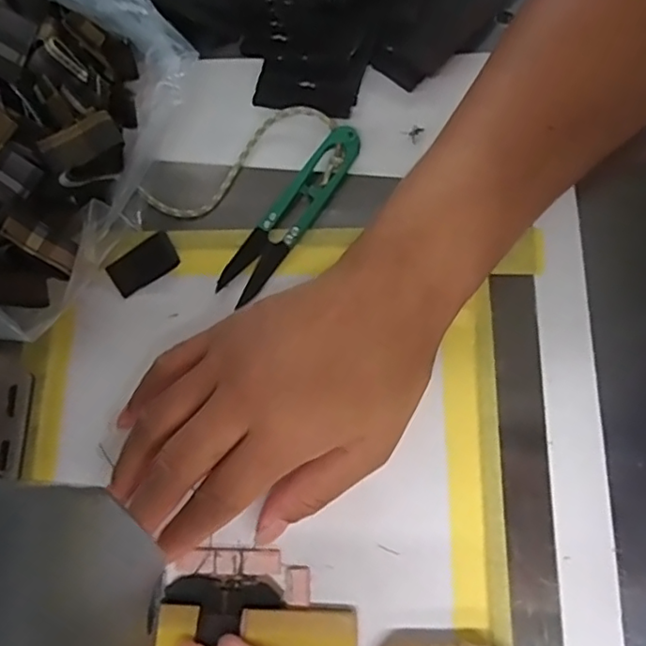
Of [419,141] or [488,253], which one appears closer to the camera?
[488,253]

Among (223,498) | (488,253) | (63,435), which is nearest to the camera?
(223,498)

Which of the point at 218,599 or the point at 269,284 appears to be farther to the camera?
the point at 269,284

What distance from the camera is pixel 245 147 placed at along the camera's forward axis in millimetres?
323

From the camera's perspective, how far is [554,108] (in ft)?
0.813

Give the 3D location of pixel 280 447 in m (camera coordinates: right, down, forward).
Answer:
(-0.016, 0.048, 0.232)

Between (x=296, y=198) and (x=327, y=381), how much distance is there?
0.377 ft

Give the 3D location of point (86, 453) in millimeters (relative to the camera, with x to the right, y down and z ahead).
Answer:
(-110, 61, 283)

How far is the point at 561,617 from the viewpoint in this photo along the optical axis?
0.254m

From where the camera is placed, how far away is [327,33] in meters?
0.313

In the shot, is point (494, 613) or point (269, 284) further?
point (269, 284)

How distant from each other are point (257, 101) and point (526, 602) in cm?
27.7

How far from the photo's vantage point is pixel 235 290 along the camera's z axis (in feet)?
0.993

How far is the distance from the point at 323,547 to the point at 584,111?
218mm

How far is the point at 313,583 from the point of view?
265 millimetres

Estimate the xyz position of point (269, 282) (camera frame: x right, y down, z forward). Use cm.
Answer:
(-2.7, -2.1, 30.4)

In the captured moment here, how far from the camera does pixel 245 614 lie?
0.259 meters

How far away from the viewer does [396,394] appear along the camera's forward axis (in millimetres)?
249

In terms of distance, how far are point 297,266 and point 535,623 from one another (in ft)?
0.627

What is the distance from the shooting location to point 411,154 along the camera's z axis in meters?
0.315

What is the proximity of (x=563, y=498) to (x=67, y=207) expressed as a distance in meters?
0.265

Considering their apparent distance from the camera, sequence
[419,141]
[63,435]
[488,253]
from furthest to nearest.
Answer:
[419,141]
[63,435]
[488,253]

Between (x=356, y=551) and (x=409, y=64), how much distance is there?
0.245m
